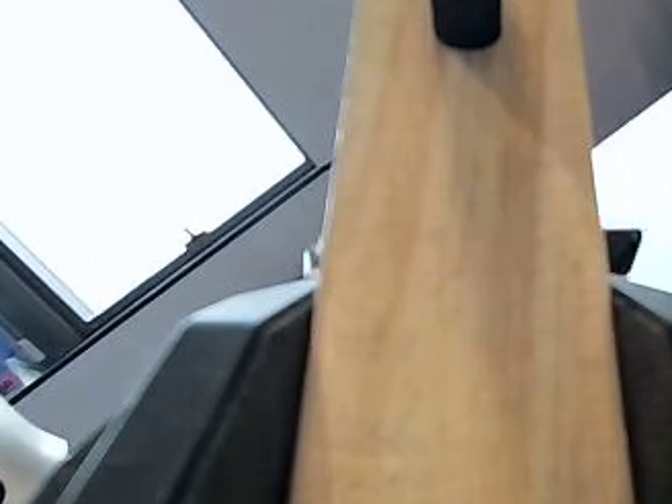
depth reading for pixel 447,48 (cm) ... 9.7
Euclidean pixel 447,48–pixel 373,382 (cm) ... 5.3
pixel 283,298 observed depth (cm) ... 8.5
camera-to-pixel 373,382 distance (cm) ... 7.8
